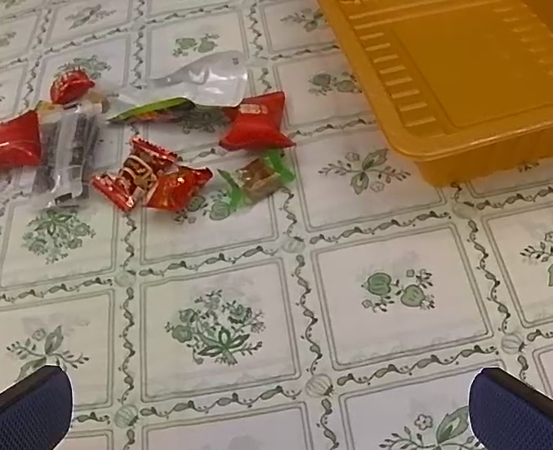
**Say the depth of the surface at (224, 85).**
40.4 centimeters

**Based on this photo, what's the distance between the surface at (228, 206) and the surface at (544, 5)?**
30.5 centimeters

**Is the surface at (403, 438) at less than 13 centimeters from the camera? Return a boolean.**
false

